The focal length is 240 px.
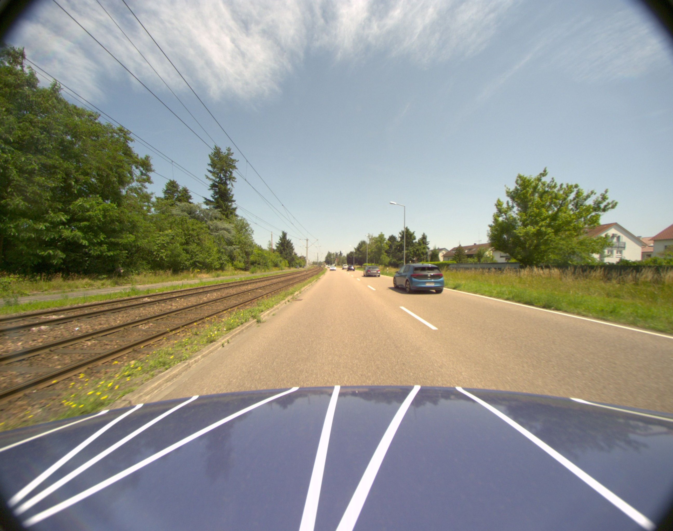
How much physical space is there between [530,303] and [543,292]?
4.43 meters

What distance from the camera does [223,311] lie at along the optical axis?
350 inches

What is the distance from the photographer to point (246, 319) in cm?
666

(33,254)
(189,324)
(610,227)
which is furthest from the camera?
(610,227)

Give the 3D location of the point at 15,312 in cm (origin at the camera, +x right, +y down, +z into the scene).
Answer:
(-1013, 140, 743)

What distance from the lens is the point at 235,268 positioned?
38430 mm

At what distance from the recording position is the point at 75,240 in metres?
14.1

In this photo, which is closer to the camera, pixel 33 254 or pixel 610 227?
pixel 33 254

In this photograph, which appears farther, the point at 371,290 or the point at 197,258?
the point at 197,258

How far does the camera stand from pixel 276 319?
754 centimetres

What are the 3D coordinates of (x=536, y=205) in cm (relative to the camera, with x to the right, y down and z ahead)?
(1990, -622, 2363)

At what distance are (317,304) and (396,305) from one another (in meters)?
3.39

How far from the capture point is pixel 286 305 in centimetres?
1003

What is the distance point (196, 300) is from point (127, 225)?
14.1 m

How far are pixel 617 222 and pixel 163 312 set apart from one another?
69.4m

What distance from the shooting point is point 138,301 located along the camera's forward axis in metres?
10.4

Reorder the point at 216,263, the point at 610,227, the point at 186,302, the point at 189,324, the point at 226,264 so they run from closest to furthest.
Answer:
the point at 189,324
the point at 186,302
the point at 216,263
the point at 226,264
the point at 610,227

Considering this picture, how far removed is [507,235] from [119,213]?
3392cm

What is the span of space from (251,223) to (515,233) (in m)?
42.5

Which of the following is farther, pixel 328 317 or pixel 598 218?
pixel 598 218

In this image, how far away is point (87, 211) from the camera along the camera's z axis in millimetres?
15305

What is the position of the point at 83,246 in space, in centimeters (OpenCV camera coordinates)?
(-1663, -142, 1543)

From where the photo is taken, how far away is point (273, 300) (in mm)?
11216
